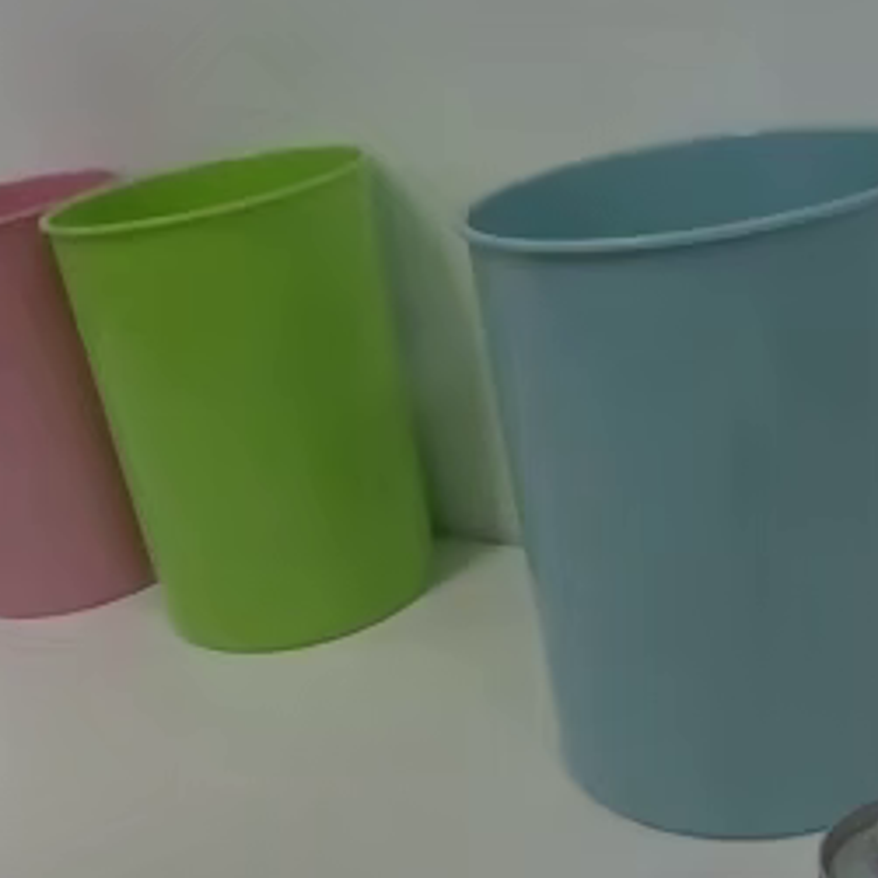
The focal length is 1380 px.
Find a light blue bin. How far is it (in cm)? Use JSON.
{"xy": [725, 425], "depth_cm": 42.7}
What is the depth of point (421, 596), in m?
0.72
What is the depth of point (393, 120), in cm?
68.4
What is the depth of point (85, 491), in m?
0.76
